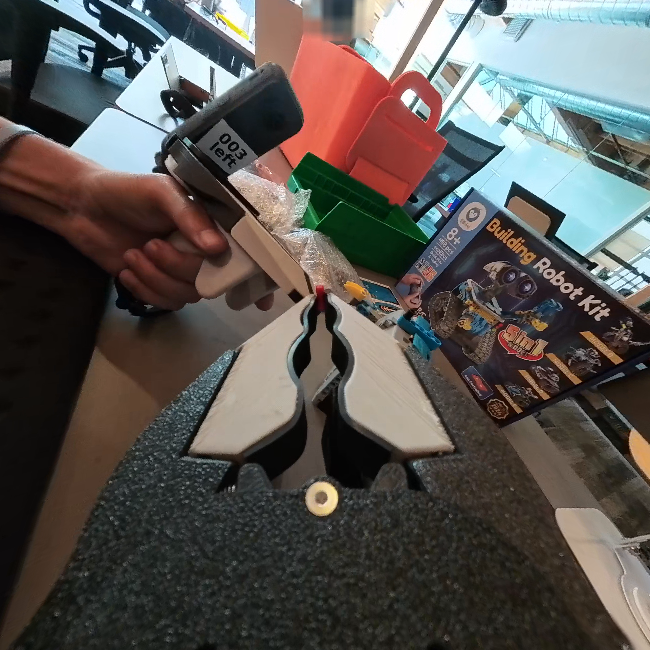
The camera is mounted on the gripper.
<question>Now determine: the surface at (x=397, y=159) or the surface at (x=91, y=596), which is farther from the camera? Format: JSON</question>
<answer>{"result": "surface at (x=397, y=159)"}</answer>
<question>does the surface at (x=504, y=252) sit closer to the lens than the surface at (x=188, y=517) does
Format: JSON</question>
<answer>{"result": false}</answer>
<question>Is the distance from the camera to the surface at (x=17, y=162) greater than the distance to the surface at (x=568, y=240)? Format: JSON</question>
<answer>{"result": false}</answer>
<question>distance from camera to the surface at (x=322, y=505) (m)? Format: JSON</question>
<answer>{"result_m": 0.052}</answer>
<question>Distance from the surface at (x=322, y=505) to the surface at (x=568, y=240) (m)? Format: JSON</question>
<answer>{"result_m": 4.518}</answer>
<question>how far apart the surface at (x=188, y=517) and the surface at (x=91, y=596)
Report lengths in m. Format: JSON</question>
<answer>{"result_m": 0.015}</answer>
